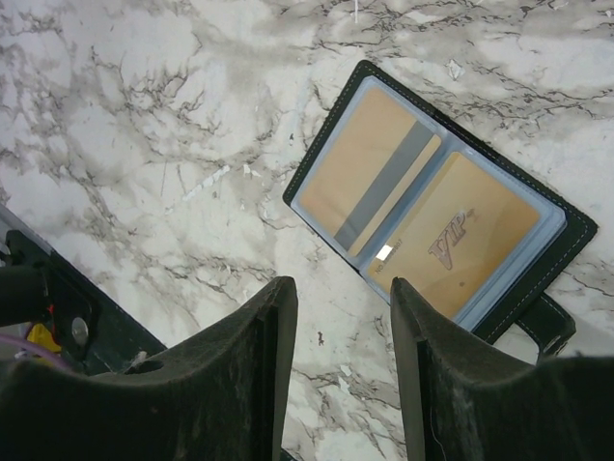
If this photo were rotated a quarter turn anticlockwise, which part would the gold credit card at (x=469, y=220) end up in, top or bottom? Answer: top
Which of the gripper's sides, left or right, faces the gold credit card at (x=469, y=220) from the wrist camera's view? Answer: right
